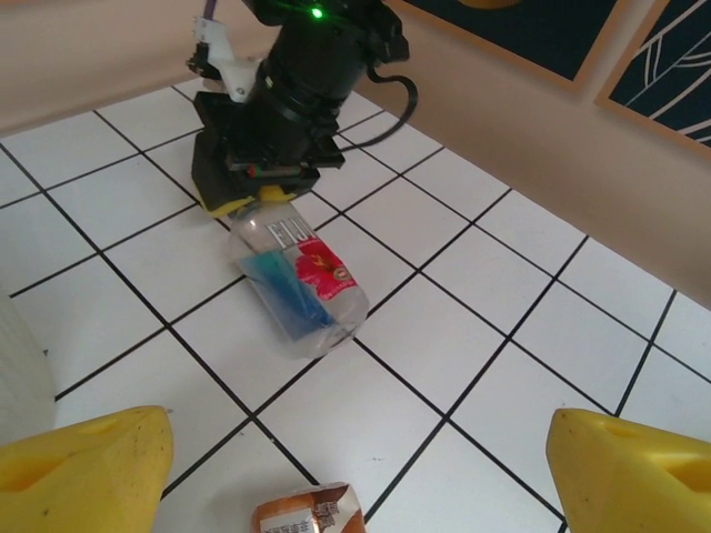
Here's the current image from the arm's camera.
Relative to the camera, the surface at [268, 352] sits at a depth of 33.8 centimeters.
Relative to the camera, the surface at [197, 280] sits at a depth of 37.1 centimeters.
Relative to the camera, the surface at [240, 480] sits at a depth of 27.8 centimeters.
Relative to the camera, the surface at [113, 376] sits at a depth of 30.8 centimeters.
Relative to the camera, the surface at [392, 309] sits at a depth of 38.2 centimeters.
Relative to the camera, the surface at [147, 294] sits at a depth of 35.4 centimeters.
